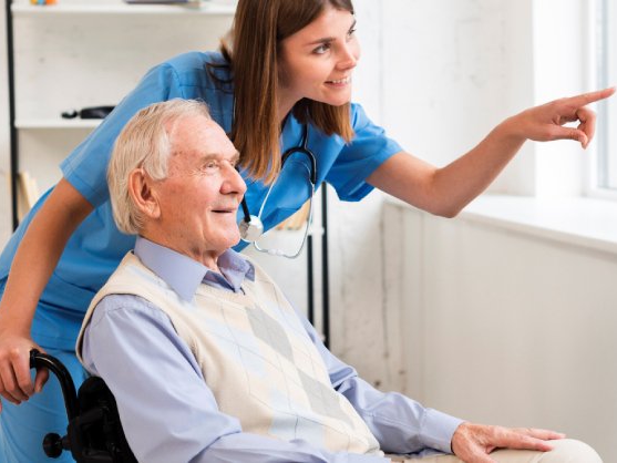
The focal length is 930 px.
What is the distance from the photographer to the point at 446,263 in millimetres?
2813

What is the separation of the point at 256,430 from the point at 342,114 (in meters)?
0.66

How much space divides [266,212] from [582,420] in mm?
778

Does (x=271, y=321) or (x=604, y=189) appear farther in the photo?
(x=604, y=189)

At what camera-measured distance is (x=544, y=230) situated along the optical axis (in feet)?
6.64

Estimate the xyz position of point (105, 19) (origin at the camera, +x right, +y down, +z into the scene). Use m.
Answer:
(-0.71, -0.74, 3.25)

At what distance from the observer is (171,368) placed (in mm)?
1163

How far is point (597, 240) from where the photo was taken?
175cm

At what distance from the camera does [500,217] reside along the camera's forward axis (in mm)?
2322

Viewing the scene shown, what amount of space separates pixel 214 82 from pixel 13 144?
1.82 m

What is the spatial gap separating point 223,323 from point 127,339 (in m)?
0.18

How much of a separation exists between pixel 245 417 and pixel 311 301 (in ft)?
6.86

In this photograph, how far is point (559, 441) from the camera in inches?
51.9

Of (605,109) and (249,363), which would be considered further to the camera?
(605,109)

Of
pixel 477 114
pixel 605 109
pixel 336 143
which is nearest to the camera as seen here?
pixel 336 143

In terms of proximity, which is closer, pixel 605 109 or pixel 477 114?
pixel 605 109

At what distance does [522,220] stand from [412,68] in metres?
1.29

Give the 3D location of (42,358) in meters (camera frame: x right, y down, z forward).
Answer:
(-0.37, 0.18, 1.29)

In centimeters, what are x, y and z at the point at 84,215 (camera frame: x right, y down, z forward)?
(-35, -3, 148)

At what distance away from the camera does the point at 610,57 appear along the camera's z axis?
9.37ft

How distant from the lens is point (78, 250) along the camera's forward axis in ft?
5.30

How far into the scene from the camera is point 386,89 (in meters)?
3.36

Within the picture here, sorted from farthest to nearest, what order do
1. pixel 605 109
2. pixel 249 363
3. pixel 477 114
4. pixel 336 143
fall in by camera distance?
pixel 477 114, pixel 605 109, pixel 336 143, pixel 249 363
